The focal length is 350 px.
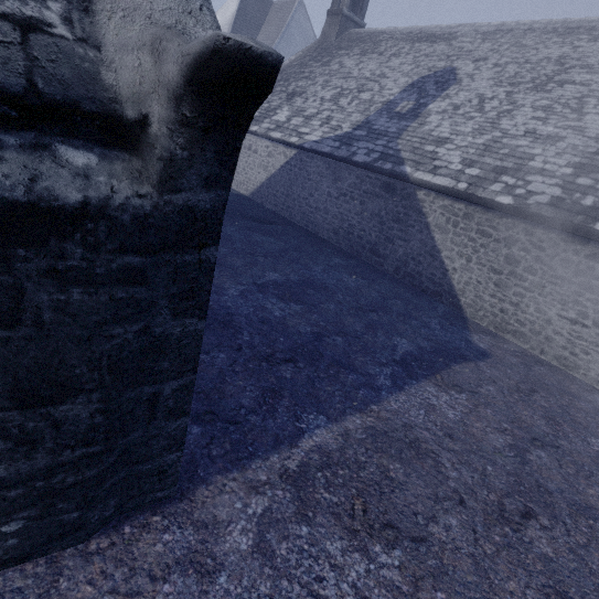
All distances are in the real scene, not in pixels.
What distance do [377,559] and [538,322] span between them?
7.32 meters

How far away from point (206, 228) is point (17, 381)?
1239mm

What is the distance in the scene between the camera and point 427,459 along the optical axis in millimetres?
4280

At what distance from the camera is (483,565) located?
10.7 feet

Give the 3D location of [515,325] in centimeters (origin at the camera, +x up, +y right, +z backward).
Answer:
(-63, 518, -862)

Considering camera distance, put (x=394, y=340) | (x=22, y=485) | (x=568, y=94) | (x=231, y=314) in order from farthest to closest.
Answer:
1. (x=568, y=94)
2. (x=394, y=340)
3. (x=231, y=314)
4. (x=22, y=485)

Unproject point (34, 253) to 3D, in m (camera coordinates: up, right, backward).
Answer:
(0.20, -1.17, -1.53)

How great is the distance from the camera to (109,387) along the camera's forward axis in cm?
205

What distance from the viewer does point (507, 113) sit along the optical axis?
10508mm

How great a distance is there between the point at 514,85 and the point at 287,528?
13846 millimetres

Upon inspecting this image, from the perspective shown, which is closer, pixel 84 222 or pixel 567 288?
pixel 84 222

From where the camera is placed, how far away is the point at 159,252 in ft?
6.10

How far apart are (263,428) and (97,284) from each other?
280 centimetres

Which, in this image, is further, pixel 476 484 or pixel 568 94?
pixel 568 94

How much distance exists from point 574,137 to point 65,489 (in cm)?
1201

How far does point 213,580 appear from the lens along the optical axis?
255cm

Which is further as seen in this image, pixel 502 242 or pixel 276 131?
pixel 276 131

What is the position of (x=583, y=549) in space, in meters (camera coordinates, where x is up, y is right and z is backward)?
(-2.58, 2.92, -3.72)

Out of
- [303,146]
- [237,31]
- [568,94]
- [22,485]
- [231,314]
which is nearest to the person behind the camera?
[22,485]

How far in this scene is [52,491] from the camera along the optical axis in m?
2.17

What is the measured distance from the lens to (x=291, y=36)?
25.5m

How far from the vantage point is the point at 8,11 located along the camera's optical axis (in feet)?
4.81

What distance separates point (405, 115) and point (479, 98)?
7.42 ft
